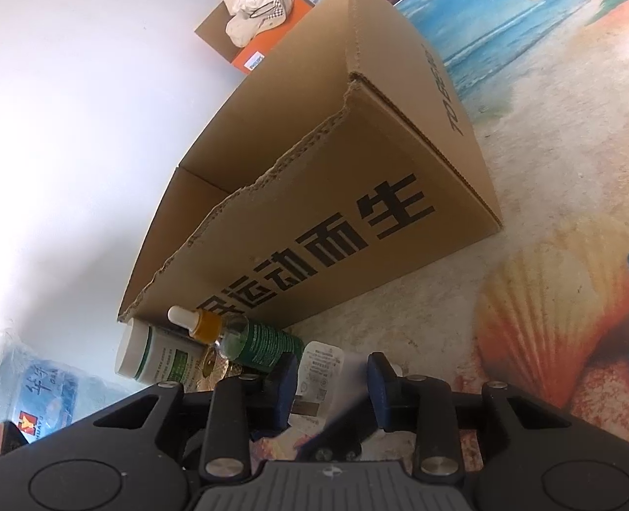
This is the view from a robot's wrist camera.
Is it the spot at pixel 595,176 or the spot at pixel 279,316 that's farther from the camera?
spot at pixel 279,316
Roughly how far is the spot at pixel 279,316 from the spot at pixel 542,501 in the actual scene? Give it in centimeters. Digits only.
23.2
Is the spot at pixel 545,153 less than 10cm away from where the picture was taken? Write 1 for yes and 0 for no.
0
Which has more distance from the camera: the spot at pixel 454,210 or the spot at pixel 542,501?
spot at pixel 454,210
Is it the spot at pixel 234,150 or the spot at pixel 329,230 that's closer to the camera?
spot at pixel 329,230
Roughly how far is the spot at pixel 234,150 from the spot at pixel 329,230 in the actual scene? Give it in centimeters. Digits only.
26.6
